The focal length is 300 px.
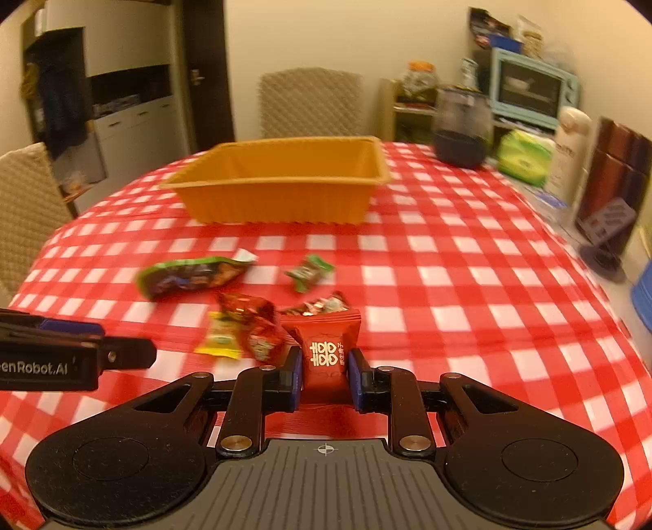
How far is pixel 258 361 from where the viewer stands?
0.210 m

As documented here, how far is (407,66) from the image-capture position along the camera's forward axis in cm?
115.4

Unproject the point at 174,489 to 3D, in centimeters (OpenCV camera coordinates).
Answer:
(-2.7, 3.7, 4.0)

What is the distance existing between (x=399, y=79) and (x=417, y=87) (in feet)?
0.447

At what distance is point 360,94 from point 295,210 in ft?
3.423

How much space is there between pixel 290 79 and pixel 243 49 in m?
0.415

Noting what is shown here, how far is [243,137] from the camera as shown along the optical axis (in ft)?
4.772

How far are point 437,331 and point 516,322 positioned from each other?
0.080 meters

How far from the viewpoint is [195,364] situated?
20.7 centimetres

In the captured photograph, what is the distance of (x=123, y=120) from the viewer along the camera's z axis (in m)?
1.891

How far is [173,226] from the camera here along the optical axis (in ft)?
1.240

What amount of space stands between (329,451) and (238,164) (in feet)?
1.704

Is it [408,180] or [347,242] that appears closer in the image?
[347,242]

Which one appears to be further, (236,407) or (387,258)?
(387,258)

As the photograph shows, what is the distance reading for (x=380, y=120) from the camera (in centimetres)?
126.9

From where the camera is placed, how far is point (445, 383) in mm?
84

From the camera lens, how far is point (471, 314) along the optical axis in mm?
241

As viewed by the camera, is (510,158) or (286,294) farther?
(510,158)

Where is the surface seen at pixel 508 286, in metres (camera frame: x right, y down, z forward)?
(0.185, 0.005, 0.269)

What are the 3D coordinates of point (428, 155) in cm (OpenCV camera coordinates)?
(22.9, -28.2, 61.1)

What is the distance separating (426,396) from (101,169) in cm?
263.2

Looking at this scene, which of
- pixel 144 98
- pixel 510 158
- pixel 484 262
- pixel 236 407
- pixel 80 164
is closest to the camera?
pixel 236 407

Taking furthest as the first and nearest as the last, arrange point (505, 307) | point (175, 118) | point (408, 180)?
point (175, 118)
point (408, 180)
point (505, 307)
